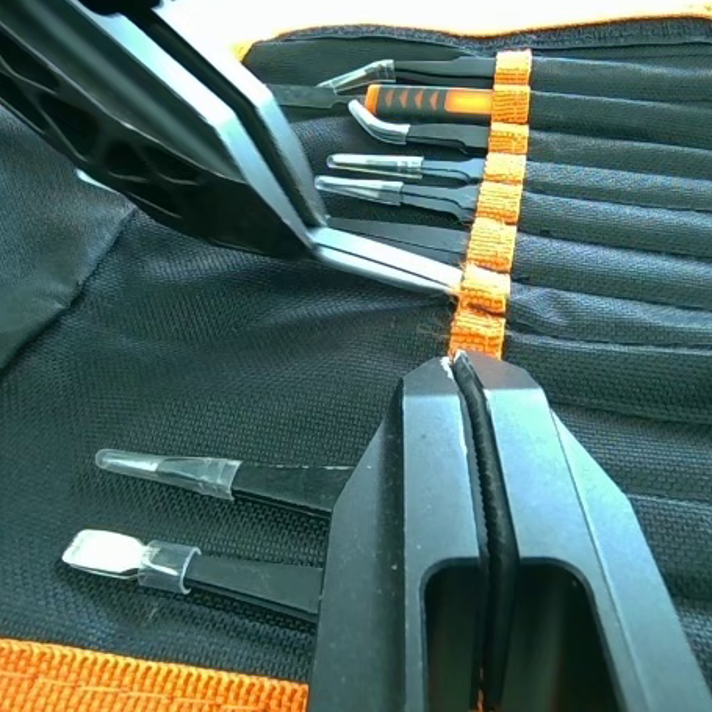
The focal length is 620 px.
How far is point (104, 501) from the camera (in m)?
0.113
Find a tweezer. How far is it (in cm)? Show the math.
Pixel: (463, 71)
Edges: (343, 74), (493, 71)
Span in the image = √((493 - 343)² + (74 - 71)²) = 150 px
Physical span ≈ 4.8 cm
Depth = focal length × physical span / span in the image = 620 × 4.8 / 150 = 19.8 cm
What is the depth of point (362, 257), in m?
0.132
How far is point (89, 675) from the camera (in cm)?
9.3
